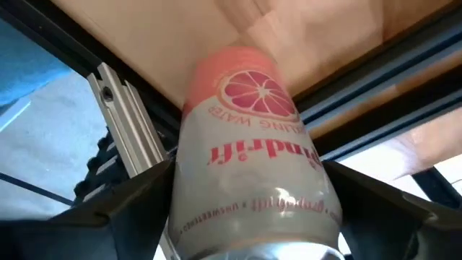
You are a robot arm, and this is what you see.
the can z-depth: 3 inches
